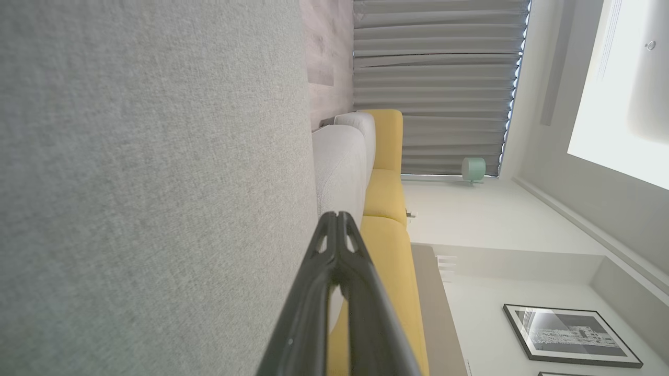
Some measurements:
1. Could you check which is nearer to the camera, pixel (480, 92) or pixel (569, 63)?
pixel (569, 63)
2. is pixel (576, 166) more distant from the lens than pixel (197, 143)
yes
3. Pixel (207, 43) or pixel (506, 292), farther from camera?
pixel (506, 292)
